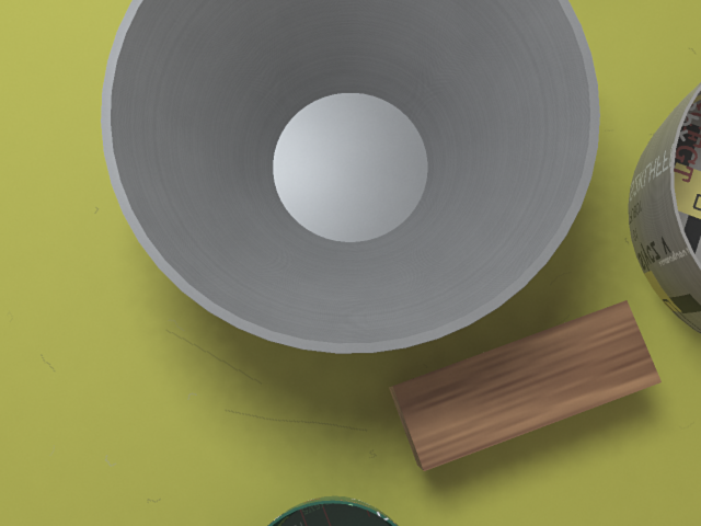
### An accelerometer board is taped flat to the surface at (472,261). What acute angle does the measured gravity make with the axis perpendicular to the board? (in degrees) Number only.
57

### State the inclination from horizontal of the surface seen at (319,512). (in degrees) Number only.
0

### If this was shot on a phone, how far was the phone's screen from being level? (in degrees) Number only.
10

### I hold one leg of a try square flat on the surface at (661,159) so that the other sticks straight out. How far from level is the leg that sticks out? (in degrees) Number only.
1

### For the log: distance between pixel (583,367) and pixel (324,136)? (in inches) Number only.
7.0

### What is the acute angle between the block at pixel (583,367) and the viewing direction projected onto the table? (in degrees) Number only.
70

